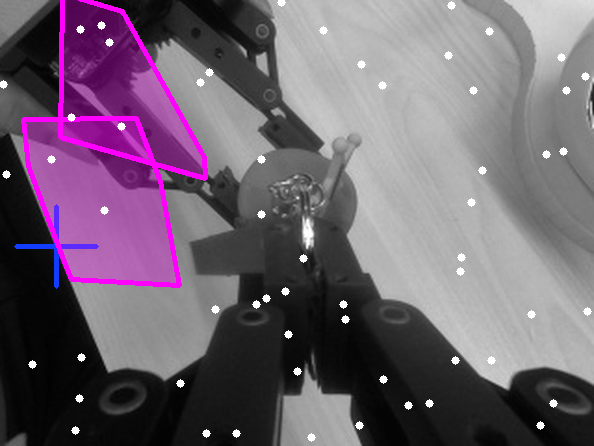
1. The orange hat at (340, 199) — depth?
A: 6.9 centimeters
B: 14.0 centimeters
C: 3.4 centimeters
B: 14.0 centimeters
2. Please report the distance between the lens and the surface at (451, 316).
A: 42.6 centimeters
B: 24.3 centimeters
B: 24.3 centimeters
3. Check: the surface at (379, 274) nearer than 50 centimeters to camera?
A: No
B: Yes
B: Yes
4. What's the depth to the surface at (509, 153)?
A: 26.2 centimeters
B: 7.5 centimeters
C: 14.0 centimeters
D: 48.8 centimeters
A: 26.2 centimeters
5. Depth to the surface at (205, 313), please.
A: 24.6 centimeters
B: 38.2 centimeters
A: 24.6 centimeters
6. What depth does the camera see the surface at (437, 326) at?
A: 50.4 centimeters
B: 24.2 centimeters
B: 24.2 centimeters
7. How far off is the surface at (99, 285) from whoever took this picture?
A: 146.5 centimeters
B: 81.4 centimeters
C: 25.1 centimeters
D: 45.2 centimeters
C: 25.1 centimeters
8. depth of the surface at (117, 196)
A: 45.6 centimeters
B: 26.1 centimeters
B: 26.1 centimeters
